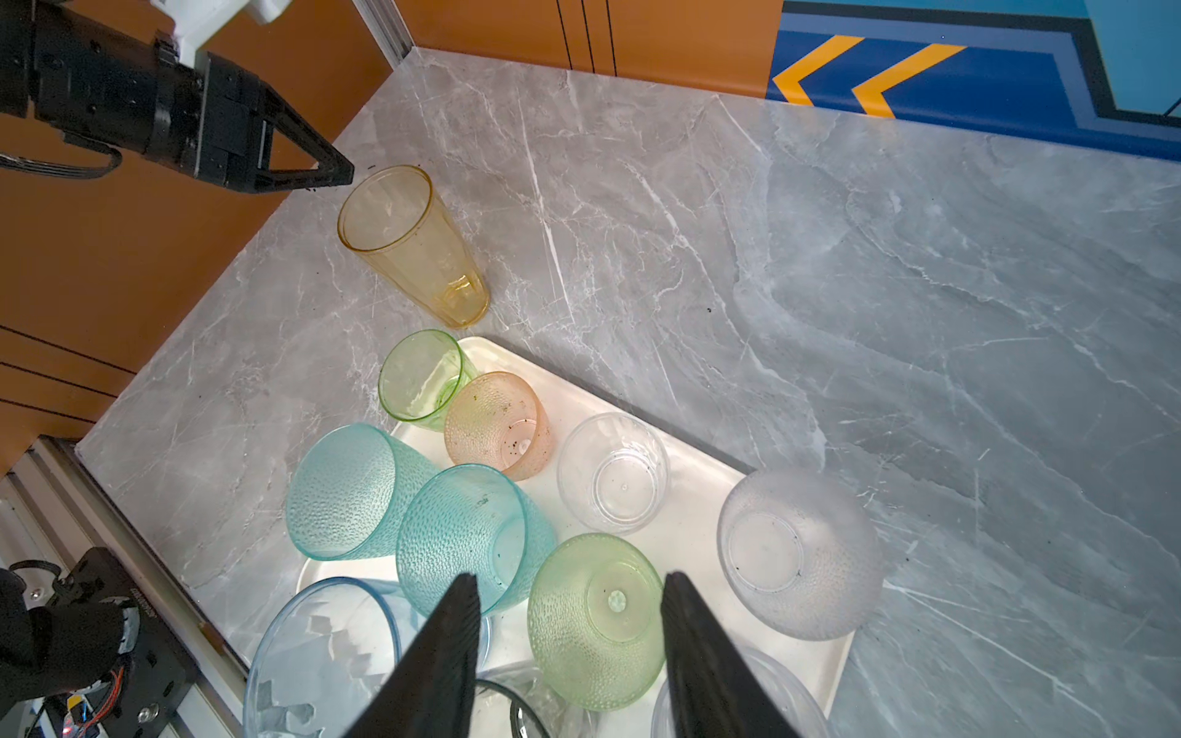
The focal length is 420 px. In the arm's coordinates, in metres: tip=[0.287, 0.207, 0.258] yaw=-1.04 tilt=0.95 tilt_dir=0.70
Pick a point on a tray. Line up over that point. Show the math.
Tray: pixel (678, 536)
Where the gripper would land: (634, 581)
Error right in the image: about 0.026 m
Error up in the image: about 0.026 m
Image right, in the arm's axes = (cos(yaw), sin(yaw)) = (cos(-1.04), sin(-1.04)) = (0.506, -0.862)
Image up, in the arm's axes = (-sin(yaw), cos(yaw)) = (0.862, 0.506)
Move = error right * image right + error up * image up = 0.026 * (0.506, -0.862) + 0.026 * (0.862, 0.506) = (0.036, -0.009) m
Goal = tip + move = (0.287, 0.207) + (0.036, -0.009) = (0.323, 0.198) m
Distance to move = sqrt(0.036^2 + (-0.009)^2) = 0.037 m
Lined up to begin with (within 0.02 m)? 0.037 >= 0.02, so no
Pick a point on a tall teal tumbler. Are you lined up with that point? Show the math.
Tall teal tumbler: pixel (358, 478)
Where the gripper would land: (634, 581)
Error right in the image: about -0.170 m
Error up in the image: about 0.056 m
Image right, in the arm's axes = (cos(yaw), sin(yaw)) = (cos(-1.04), sin(-1.04)) = (0.506, -0.862)
Image up, in the arm's axes = (-sin(yaw), cos(yaw)) = (0.862, 0.506)
Move = error right * image right + error up * image up = -0.170 * (0.506, -0.862) + 0.056 * (0.862, 0.506) = (-0.038, 0.175) m
Goal = tip + move = (0.287, 0.207) + (-0.038, 0.175) = (0.249, 0.382) m
Distance to move = sqrt((-0.038)^2 + 0.175^2) = 0.179 m
Lined up (within 0.02 m)? 0.179 >= 0.02, so no
